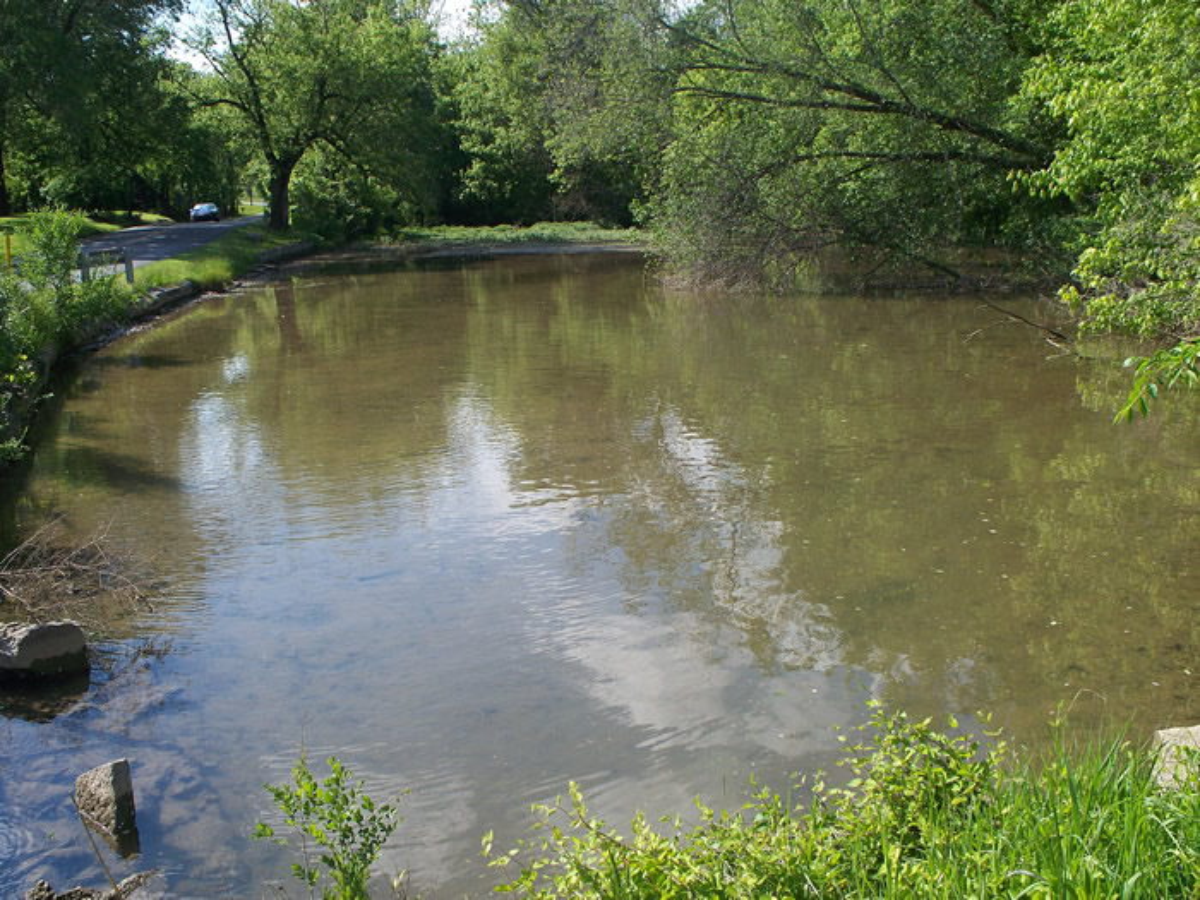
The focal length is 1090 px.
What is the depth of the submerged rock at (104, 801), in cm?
524.6
